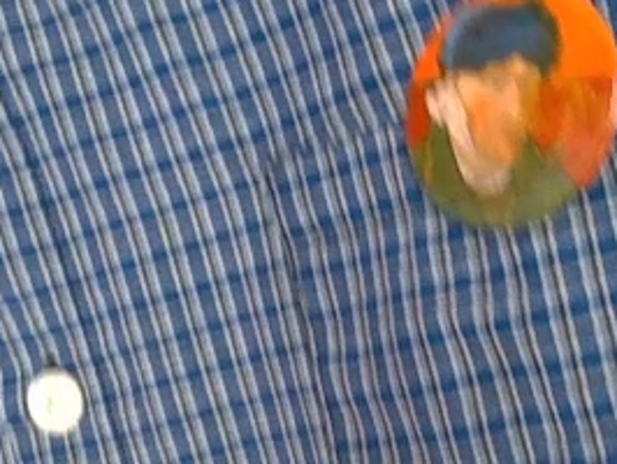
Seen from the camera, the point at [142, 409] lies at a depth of 8 in.
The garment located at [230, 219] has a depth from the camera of 8 in.
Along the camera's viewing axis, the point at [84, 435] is 8 in out.
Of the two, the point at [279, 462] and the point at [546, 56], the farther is the point at [279, 462].
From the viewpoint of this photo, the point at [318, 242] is 8 in away.
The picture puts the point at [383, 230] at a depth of 7 in.
